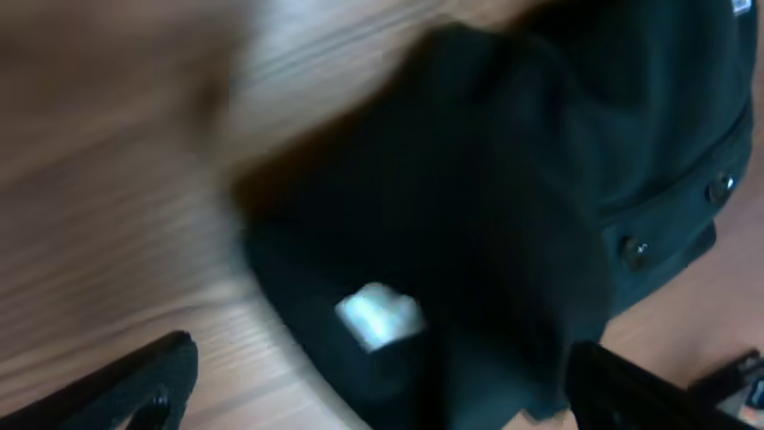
<question>aligned with the black cloth seen at (521,190) within 3 centimeters? Write 1 for yes and 0 for no.</question>
<answer>0</answer>
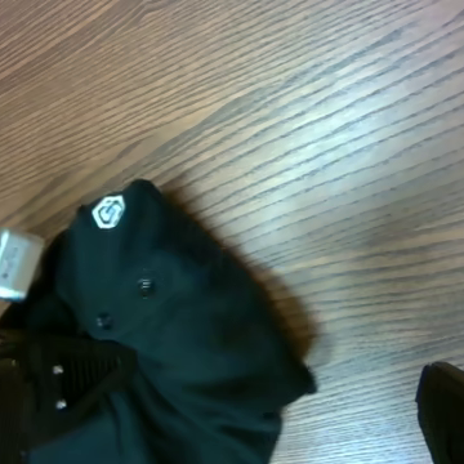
<question>aligned with the black cloth seen at (143,288) within 4.2 centimeters? Write 1 for yes and 0 for no.</question>
<answer>0</answer>
